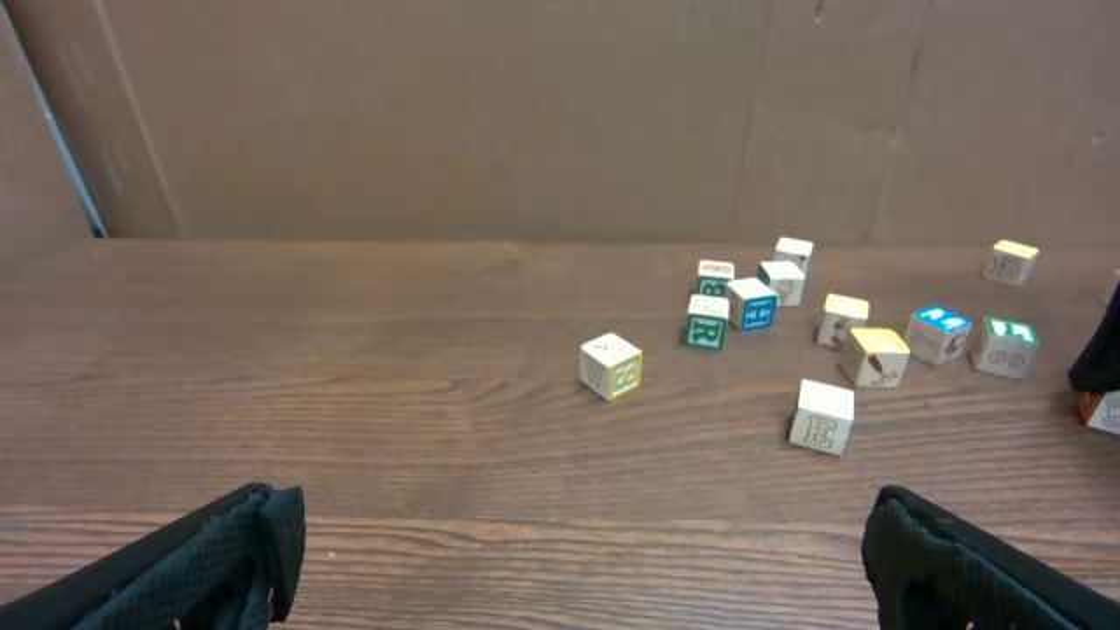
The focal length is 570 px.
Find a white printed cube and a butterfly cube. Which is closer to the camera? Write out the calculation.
White printed cube: pixel (826, 403), depth ≈ 33.6 cm
Butterfly cube: pixel (938, 329), depth ≈ 40.9 cm
Comparison: 33.6 < 40.9
Closer: white printed cube
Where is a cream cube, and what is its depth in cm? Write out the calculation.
Pixel: (846, 308)
Endpoints: (836, 347), (850, 298)
Size in the image = √((850 - 836)² + (347 - 298)²) = 51 px
Real size ≈ 3.9 cm
Distance from the camera = focal length × real size / size in the image = 570 × 3.9 / 51 = 43.6 cm
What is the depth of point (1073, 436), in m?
0.35
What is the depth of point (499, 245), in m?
0.61
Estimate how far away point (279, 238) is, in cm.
69.0
